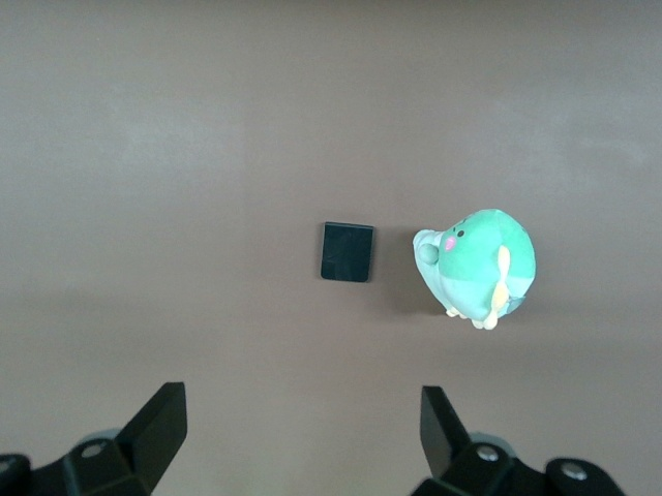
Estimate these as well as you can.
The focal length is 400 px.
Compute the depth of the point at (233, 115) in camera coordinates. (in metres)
Approx. 0.582 meters.

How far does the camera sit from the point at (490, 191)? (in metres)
Approx. 0.586 meters.

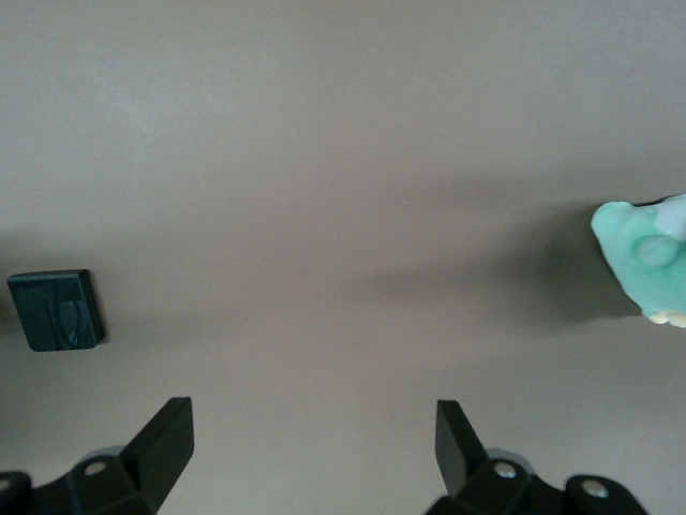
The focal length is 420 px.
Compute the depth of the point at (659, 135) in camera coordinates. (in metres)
Approx. 0.389 meters.

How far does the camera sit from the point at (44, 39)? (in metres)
Approx. 0.361 meters.

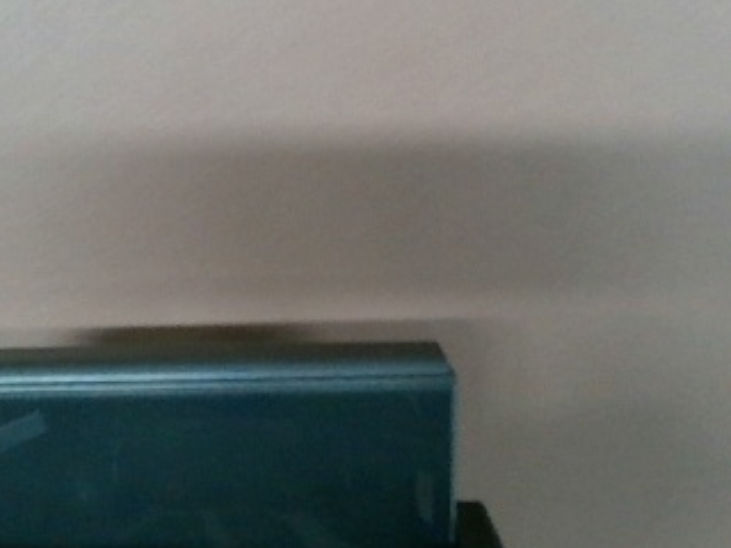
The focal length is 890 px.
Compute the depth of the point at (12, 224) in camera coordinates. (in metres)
Approx. 0.161 meters.

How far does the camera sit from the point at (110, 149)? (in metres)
Approx. 0.160 meters.

